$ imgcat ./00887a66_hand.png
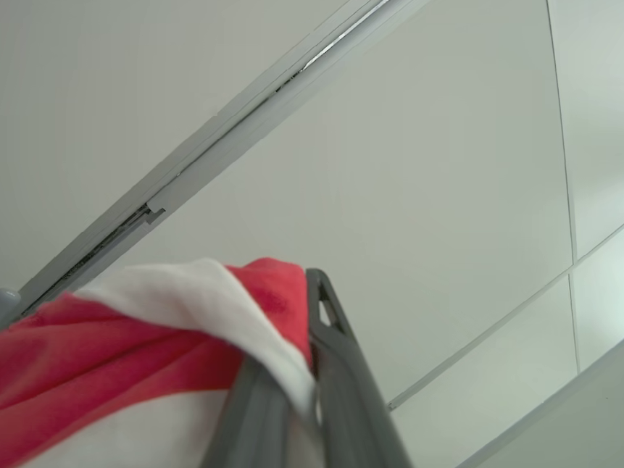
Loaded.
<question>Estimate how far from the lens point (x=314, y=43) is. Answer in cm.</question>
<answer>Approx. 51.1 cm.</answer>
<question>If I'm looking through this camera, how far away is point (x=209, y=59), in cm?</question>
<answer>Approx. 47.6 cm.</answer>
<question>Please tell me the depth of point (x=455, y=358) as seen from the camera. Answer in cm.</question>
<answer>Approx. 106.9 cm.</answer>
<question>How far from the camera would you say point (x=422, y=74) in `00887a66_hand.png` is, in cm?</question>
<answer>Approx. 59.5 cm.</answer>
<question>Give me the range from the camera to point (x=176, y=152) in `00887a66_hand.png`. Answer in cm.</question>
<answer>Approx. 52.4 cm.</answer>
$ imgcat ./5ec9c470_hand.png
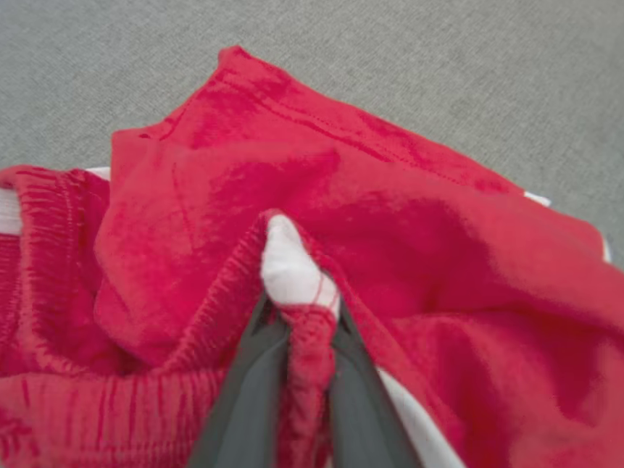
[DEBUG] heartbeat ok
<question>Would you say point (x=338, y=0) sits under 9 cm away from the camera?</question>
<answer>Nope.</answer>
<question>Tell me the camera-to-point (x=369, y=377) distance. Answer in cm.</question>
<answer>Approx. 6.6 cm.</answer>
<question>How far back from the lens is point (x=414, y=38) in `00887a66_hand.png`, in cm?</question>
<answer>Approx. 55.7 cm.</answer>
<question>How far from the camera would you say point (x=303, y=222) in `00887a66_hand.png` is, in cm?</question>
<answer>Approx. 66.4 cm.</answer>
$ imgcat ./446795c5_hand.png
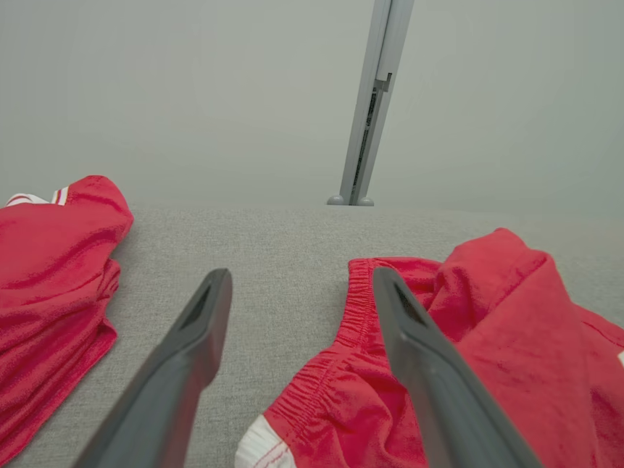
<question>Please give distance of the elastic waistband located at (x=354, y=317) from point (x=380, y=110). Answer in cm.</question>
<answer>Approx. 59.5 cm.</answer>
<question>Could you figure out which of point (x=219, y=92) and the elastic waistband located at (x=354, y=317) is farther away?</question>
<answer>Point (x=219, y=92).</answer>
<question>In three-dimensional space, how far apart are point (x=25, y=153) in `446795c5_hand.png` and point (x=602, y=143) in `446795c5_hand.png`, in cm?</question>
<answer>Approx. 127.3 cm.</answer>
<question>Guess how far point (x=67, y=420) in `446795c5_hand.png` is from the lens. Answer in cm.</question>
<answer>Approx. 17.7 cm.</answer>
